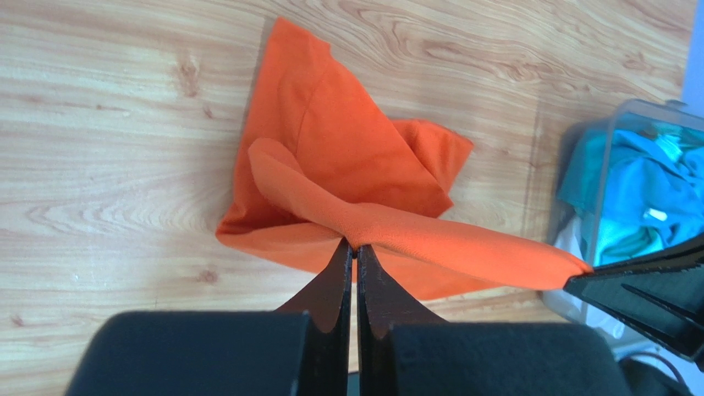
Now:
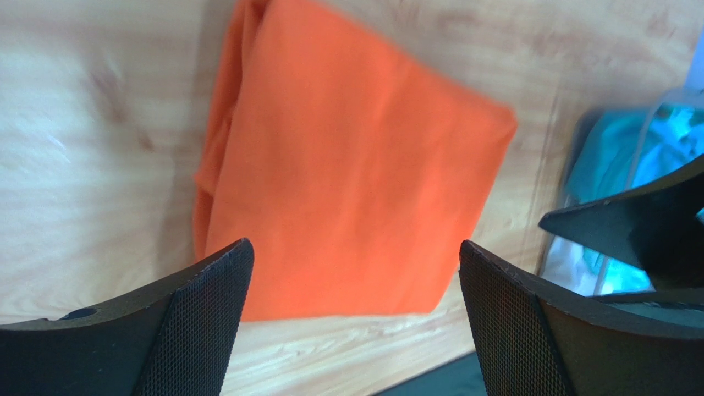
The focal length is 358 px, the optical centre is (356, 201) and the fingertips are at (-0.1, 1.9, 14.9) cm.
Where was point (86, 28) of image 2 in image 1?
[182, 38]
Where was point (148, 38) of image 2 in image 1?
[218, 47]
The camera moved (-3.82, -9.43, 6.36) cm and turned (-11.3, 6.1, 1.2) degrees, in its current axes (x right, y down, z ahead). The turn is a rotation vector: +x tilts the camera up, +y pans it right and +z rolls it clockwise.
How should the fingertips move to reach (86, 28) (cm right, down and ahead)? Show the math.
Same point in image 1: (182, 38)
Lens distortion: small
Corrected for the turn = (182, 38) rotated by (11.3, -6.1, -1.2) degrees = (101, -67)
Parallax in y = -67 - 28 = -95 px
Pixels from centre = -67 - 201 = -268 px
Depth = (focal length · move down - pixels from centre · move ahead) / parallax = (358 · (-9.43) - (-268) · 6.36) / (-95) = (-3375.94 - (-1704.48)) / (-95) = -1671.46 / (-95) = 17.6 cm
Right of the camera ≈ -13.5 cm
Down from the camera ≈ -8.7 cm
From the fingertips = (right, down, depth) - fingertips = (-13.5, -8.7, 17.6) - (-0.1, 1.9, 14.9) = (-13.4, -10.6, 2.7) cm
Between the fingers? no
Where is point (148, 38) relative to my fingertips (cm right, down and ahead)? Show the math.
Same point in image 1: (218, 47)
Lens distortion: small
Corrected for the turn = (218, 47) rotated by (11.3, -6.1, -1.2) degrees = (148, -53)
Parallax in y = -53 - 38 = -91 px
Pixels from centre = -53 - 201 = -254 px
Depth = (focal length · move down - pixels from centre · move ahead) / parallax = (358 · (-9.43) - (-254) · 6.36) / (-91) = (-3375.94 - (-1615.44)) / (-91) = -1760.5 / (-91) = 19.3 cm
Right of the camera ≈ -11.4 cm
Down from the camera ≈ -8.9 cm
From the fingertips = (right, down, depth) - fingertips = (-11.4, -8.9, 19.3) - (-0.1, 1.9, 14.9) = (-11.3, -10.8, 4.4) cm
Between the fingers? no
